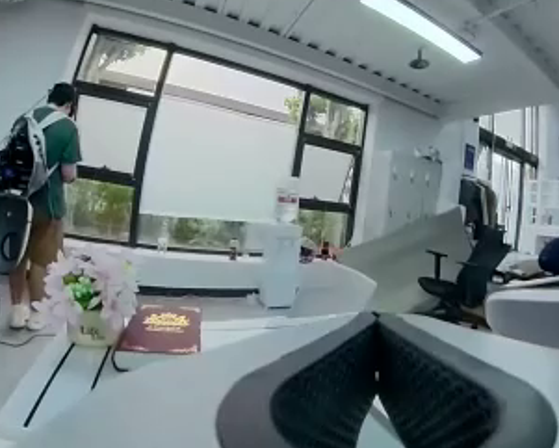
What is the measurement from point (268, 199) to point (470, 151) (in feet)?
11.661

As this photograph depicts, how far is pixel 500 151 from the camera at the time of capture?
4.266 m

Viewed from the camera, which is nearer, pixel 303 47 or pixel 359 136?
pixel 303 47

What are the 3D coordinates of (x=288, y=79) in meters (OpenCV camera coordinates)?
(0.041, -1.808, 3.293)

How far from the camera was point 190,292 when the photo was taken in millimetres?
3024

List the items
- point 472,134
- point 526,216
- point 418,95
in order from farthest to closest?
1. point 526,216
2. point 472,134
3. point 418,95

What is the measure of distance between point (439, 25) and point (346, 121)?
2123mm

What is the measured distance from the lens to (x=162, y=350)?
53.2 cm

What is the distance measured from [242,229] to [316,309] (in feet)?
7.434

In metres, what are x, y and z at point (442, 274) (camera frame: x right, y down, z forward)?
(1.770, 0.625, 2.781)

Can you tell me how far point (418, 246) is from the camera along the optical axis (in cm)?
301.2

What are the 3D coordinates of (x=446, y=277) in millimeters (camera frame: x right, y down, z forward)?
(1828, 678, 2794)

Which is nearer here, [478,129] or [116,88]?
[116,88]

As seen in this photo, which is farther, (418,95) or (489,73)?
(418,95)

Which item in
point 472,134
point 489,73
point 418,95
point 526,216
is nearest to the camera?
point 489,73

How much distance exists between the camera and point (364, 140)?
11.911 ft

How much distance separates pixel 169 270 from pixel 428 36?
3.161 m

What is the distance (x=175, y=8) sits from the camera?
247.3cm

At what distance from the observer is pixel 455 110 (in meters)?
3.370

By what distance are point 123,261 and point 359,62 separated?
342.6 cm

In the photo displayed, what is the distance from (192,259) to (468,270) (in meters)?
2.738

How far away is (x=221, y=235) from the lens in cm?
335.1

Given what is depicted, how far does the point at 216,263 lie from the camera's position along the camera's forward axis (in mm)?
3041
